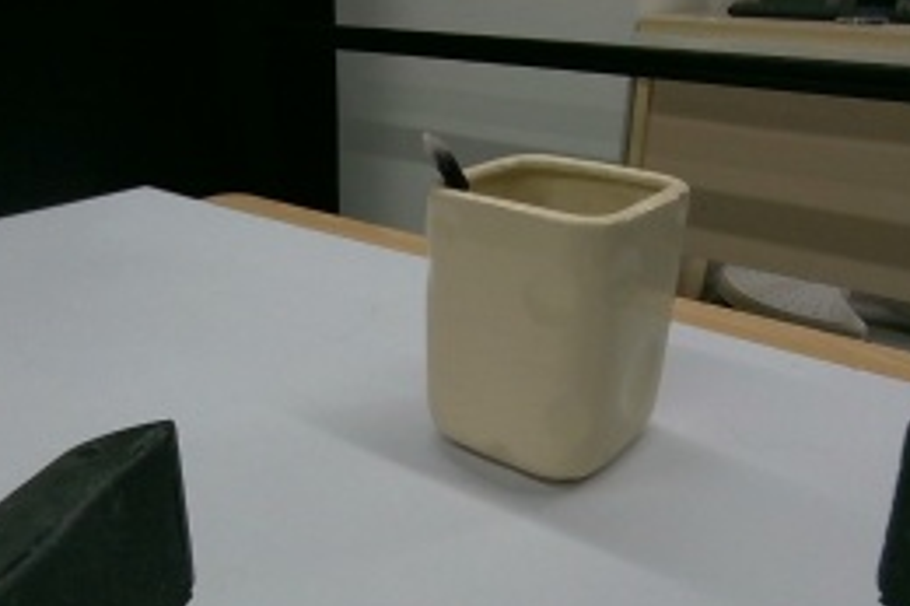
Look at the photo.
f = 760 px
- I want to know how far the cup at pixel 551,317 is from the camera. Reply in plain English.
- Roughly 10.2 inches from the viewpoint.
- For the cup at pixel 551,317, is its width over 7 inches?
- no
